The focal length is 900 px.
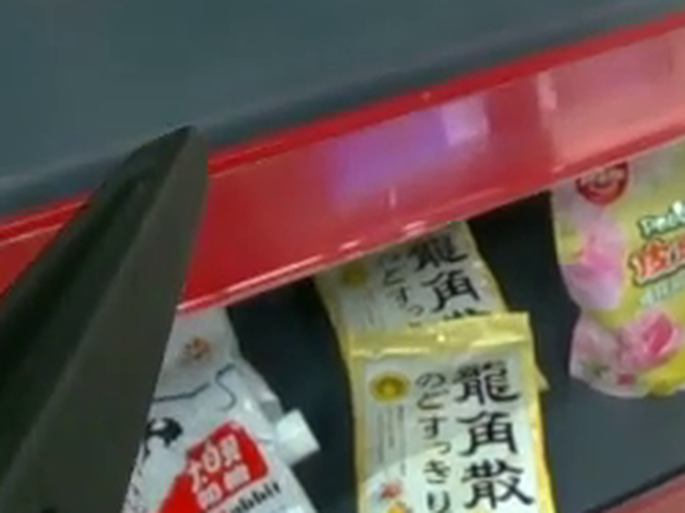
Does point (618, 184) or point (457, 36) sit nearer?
point (457, 36)

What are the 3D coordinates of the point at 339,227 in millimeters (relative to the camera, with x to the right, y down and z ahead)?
(0, -8, 254)

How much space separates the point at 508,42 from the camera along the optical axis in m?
0.254

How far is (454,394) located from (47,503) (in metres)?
0.556

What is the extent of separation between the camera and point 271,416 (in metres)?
0.647

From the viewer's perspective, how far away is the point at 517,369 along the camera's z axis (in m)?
0.633

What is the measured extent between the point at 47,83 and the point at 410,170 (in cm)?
10.7

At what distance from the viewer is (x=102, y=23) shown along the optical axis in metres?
0.286

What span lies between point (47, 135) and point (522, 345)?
45.9cm

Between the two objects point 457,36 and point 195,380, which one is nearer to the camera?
point 457,36

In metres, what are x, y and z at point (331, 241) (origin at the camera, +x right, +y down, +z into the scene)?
(-0.002, -0.004, 0.255)

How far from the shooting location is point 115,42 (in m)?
0.278

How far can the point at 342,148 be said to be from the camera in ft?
0.802

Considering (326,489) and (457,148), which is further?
(326,489)

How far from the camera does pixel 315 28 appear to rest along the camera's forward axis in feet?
0.886

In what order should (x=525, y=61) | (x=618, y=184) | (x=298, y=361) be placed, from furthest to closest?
(x=298, y=361)
(x=618, y=184)
(x=525, y=61)

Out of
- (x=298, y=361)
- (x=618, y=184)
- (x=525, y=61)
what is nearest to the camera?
(x=525, y=61)

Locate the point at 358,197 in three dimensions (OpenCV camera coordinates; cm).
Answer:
(0.6, -1.6, 25.2)

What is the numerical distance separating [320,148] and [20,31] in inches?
4.32

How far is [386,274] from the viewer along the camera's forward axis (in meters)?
0.710

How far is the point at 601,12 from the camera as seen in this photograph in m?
0.259

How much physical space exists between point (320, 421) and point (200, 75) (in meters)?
0.423

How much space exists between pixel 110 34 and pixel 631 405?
47.9 cm
